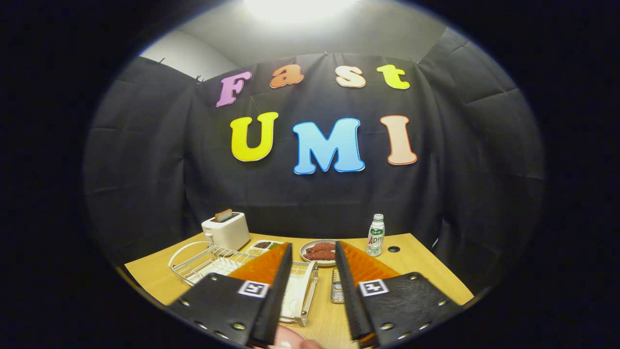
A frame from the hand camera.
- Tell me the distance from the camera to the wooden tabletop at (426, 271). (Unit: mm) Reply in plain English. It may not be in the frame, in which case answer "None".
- I'd say 338 millimetres.
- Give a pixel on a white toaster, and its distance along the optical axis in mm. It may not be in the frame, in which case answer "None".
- (226, 232), 515 millimetres
